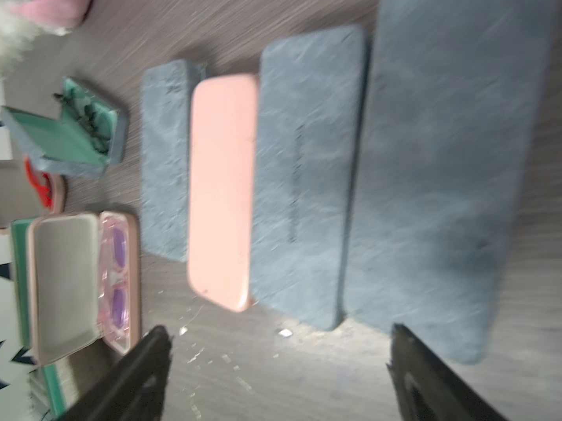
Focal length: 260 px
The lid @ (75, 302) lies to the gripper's left.
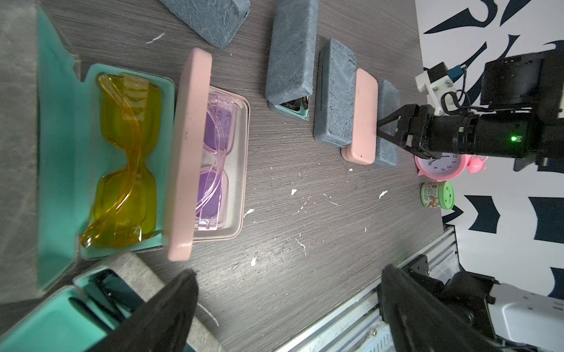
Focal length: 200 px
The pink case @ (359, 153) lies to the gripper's right.
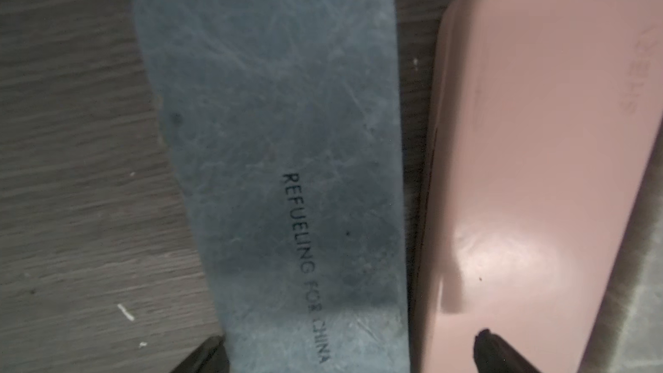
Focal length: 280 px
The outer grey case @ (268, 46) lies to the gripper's left.
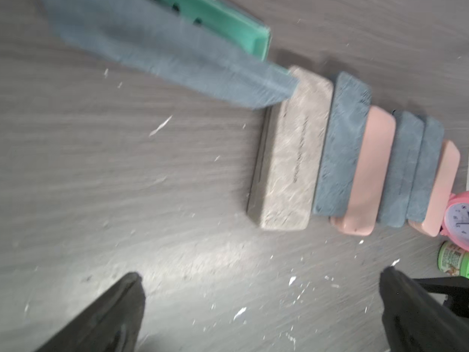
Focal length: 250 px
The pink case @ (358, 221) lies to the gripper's right.
